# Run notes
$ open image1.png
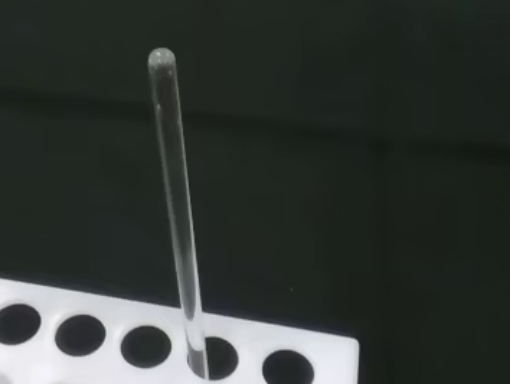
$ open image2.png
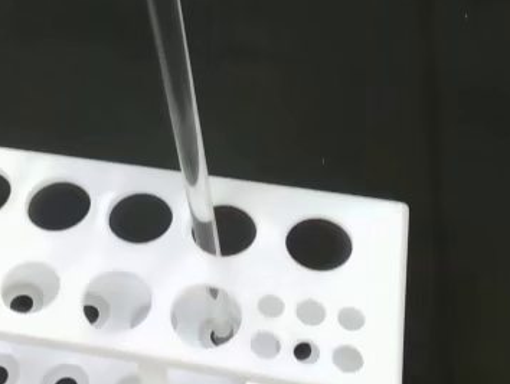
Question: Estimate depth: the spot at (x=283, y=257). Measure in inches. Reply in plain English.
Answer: Around 11.2 in.

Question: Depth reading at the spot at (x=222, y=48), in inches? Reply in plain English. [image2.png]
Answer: I'd say 17.9 in.

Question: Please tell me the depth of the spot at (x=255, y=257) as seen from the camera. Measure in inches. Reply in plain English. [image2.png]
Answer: About 11.2 in from the camera.

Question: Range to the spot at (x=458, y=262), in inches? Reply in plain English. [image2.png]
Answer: Depth: 15.3 in.

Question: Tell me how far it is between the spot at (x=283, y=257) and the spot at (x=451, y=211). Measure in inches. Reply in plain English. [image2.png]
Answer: Somewhere around 5.6 in.

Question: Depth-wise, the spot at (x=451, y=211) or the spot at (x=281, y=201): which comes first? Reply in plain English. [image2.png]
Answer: It's the spot at (x=281, y=201).

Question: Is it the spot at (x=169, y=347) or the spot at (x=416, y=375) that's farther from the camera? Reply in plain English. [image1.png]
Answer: My answer is the spot at (x=416, y=375).

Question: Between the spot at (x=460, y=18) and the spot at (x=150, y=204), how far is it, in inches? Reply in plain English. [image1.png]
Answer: Around 11.4 in, point to point.

